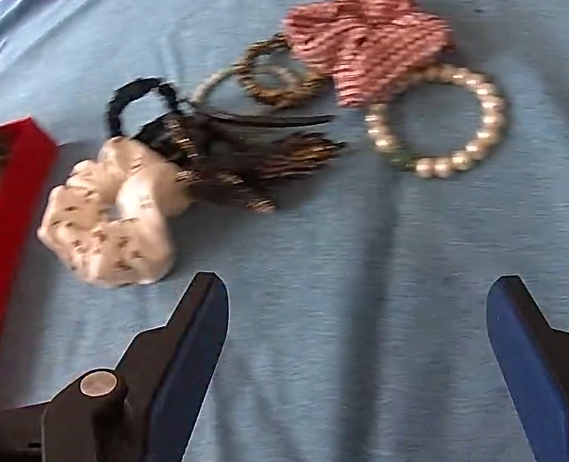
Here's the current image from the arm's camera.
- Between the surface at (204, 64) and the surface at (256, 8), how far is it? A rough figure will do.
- 6 cm.
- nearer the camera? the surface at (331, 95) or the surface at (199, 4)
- The surface at (331, 95).
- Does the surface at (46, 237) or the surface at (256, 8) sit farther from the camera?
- The surface at (256, 8).
